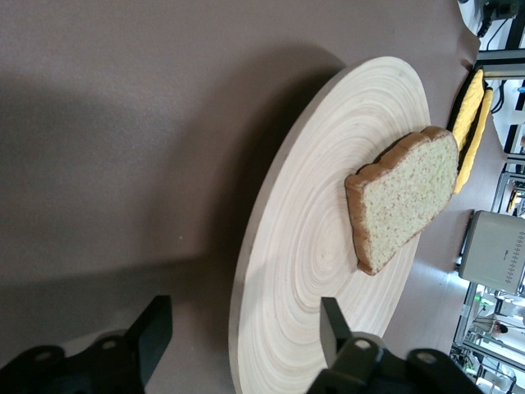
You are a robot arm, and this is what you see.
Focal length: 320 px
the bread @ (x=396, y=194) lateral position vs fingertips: 13.6 centimeters to the right
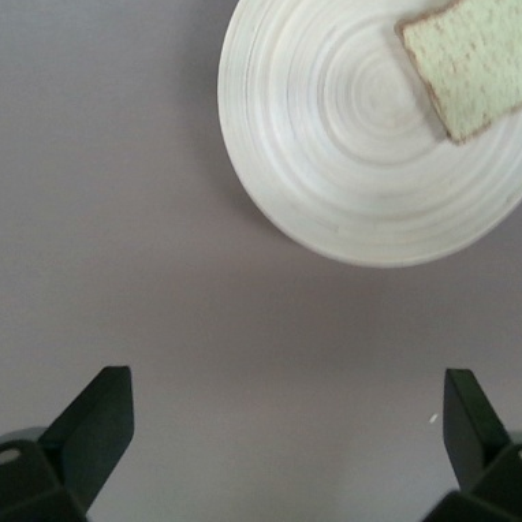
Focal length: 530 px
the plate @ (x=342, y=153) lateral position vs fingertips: 2.8 centimeters to the right
